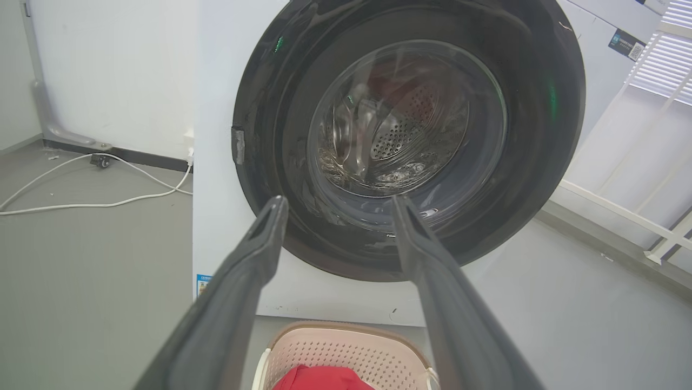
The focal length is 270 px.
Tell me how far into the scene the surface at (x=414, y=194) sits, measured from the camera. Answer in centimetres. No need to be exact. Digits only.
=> 52
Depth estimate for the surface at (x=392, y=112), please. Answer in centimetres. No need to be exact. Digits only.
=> 44
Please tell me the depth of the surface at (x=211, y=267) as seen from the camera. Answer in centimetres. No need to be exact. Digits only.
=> 50
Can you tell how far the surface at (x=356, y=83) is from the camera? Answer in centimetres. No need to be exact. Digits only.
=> 38
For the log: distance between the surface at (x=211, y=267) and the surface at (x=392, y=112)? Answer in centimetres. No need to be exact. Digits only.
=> 44
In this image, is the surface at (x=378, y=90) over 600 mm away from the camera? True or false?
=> False.
